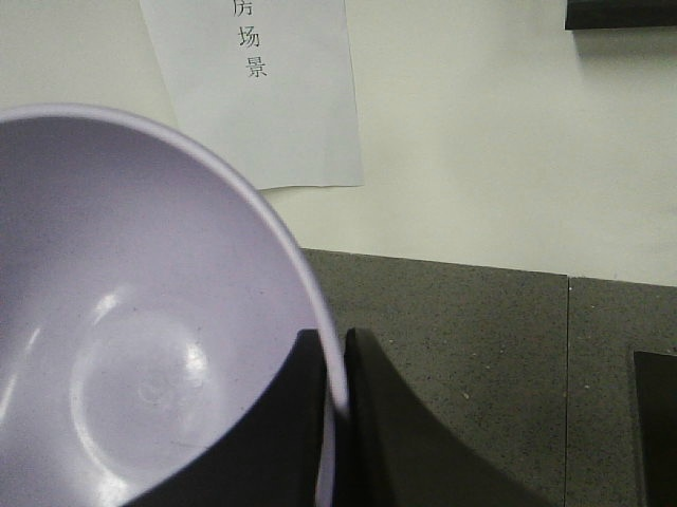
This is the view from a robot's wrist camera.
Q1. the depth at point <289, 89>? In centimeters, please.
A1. Point <289, 89> sits about 57.8 cm away.

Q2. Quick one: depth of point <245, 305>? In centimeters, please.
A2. It's about 14.0 cm away.

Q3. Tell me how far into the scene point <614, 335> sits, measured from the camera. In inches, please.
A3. 21.5 in, roughly.

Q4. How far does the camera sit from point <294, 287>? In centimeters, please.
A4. Approximately 12.9 cm.

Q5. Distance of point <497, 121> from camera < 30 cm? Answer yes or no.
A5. No

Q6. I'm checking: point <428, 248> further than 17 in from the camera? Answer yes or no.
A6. Yes

